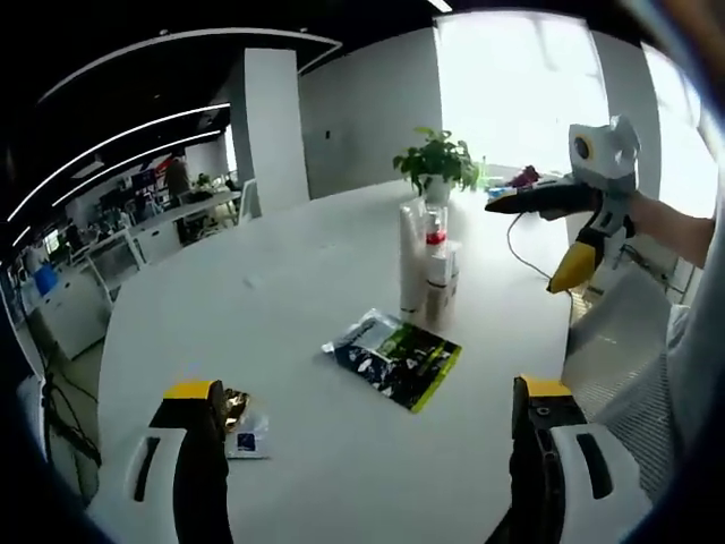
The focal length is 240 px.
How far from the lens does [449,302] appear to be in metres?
0.331

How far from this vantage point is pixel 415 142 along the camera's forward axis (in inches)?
94.32

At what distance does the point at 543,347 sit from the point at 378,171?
2931 mm

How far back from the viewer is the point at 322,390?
265 millimetres

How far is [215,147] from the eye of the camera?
3.794m

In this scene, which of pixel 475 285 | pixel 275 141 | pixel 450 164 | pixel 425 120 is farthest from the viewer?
pixel 275 141

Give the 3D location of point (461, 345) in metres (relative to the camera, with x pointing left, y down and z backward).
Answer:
(-0.132, 0.103, -0.312)

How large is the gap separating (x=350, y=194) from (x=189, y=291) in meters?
0.992

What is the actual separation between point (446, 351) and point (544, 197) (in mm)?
232

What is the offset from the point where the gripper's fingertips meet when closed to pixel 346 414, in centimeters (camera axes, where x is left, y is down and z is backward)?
(2.3, 10.9, -11.1)

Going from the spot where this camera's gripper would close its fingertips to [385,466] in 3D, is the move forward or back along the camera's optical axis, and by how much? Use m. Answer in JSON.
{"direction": "forward", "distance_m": 0.053}

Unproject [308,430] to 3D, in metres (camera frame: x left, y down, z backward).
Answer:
(0.066, 0.173, -0.217)

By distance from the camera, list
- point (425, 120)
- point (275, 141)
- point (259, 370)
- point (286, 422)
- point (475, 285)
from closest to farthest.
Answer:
point (286, 422) → point (259, 370) → point (475, 285) → point (425, 120) → point (275, 141)

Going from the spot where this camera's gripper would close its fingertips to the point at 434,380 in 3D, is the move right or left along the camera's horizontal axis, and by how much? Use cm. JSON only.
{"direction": "right", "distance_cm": 8.3}

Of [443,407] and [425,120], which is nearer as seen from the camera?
[443,407]

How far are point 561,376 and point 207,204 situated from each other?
8.842ft

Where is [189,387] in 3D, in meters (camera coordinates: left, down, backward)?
(0.080, 0.051, -0.076)

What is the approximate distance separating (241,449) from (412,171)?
3.570 feet

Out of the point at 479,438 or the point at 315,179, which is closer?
the point at 479,438

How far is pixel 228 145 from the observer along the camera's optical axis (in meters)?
3.946

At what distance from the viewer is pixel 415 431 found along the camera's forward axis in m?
0.211

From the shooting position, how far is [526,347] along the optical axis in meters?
0.286

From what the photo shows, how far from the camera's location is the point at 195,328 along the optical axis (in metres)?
0.365

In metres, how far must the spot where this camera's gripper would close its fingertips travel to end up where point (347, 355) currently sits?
0.200

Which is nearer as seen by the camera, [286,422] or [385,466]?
[385,466]

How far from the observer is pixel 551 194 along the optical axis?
0.661ft

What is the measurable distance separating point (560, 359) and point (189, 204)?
3.281m
